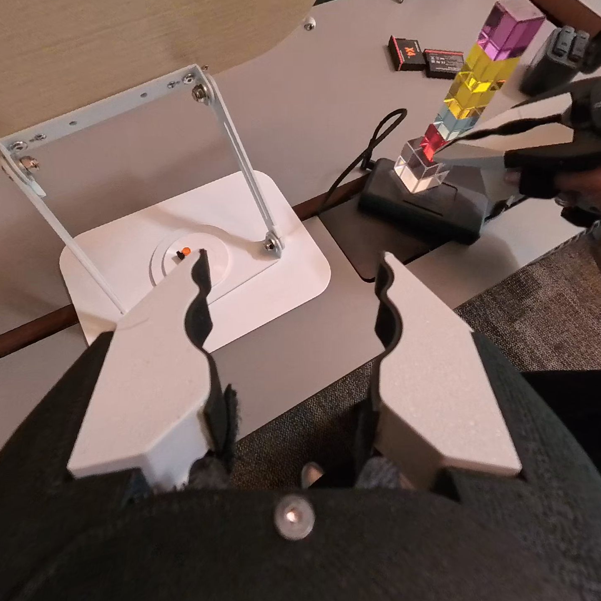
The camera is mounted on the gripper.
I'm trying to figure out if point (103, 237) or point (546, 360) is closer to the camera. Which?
point (103, 237)

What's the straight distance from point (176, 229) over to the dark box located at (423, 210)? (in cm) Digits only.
25.5

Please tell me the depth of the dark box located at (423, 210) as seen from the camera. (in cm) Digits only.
34.8

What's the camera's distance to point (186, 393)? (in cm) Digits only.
7.4

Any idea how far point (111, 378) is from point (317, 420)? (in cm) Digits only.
93.7

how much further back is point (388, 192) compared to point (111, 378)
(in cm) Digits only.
27.6

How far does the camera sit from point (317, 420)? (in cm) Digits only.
95.5

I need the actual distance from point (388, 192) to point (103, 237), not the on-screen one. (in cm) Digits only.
29.3

